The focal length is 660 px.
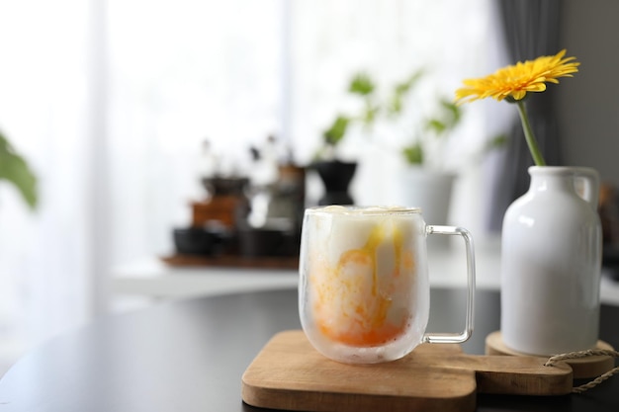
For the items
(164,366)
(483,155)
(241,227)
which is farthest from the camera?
(483,155)

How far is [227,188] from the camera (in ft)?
7.13

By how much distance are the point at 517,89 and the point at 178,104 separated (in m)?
2.43

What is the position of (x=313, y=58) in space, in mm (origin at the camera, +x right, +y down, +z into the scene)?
(20, -676, 3008)

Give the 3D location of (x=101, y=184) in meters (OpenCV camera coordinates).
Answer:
(-0.90, -0.09, 2.82)

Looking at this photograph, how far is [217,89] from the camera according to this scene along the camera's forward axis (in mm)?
2969

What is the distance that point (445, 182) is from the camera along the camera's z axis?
2.28 m

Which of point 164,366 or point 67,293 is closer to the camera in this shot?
point 164,366

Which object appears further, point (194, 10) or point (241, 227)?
point (194, 10)

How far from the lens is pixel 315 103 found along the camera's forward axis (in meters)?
3.00

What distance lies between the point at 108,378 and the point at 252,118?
244 cm

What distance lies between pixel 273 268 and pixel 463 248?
0.84 m

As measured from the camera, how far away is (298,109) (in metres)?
3.04

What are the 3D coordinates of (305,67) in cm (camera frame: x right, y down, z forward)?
(-2, -64, 302)

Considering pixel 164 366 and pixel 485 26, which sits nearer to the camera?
pixel 164 366

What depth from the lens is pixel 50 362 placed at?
0.70m

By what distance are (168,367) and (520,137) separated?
7.23 ft

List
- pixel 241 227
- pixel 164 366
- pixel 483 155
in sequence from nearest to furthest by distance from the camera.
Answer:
pixel 164 366
pixel 241 227
pixel 483 155

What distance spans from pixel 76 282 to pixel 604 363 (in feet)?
8.23

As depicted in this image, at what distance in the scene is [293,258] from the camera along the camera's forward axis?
2.01 metres

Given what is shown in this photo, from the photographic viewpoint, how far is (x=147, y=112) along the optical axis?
9.48ft

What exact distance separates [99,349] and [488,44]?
2308 millimetres

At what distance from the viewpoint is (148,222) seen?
2.94m
